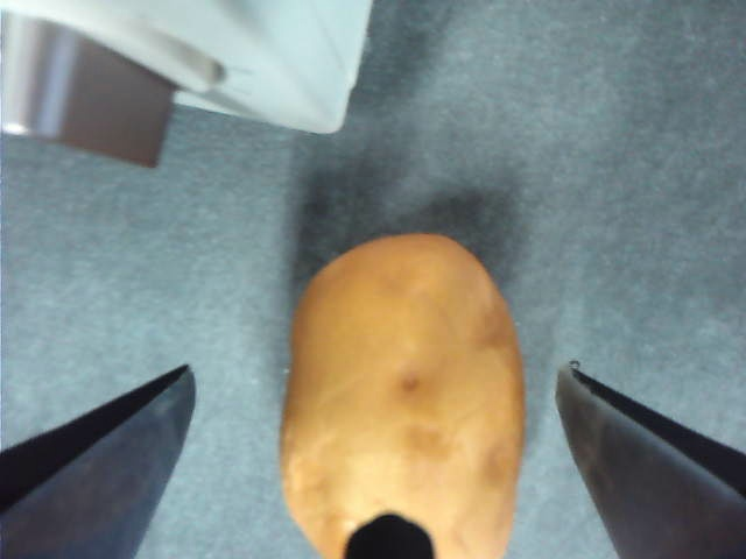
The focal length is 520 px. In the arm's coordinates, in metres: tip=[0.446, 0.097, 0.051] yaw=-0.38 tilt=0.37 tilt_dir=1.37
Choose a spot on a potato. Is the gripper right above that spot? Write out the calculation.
Potato: at (402, 397)
Where the gripper would land: (381, 379)
Error right in the image ≈ 0.006 m
Error up in the image ≈ 0.002 m
Image right, in the arm's axes = (cos(yaw), sin(yaw)) = (cos(-0.38), sin(-0.38)) = (0.929, -0.371)
Image up, in the arm's axes = (-sin(yaw), cos(yaw)) = (0.371, 0.929)
Move = error right × image right + error up × image up = 0.006 × (0.929, -0.371) + 0.002 × (0.371, 0.929) = (0.006, 0.000) m
New position = tip + move = (0.446, 0.097) + (0.006, 0.000) = (0.452, 0.097) m
Length of the move = √(0.006² + 0.000²) = 0.006 m
Lined up (within 0.02 m)? 0.006 < 0.02, so yes
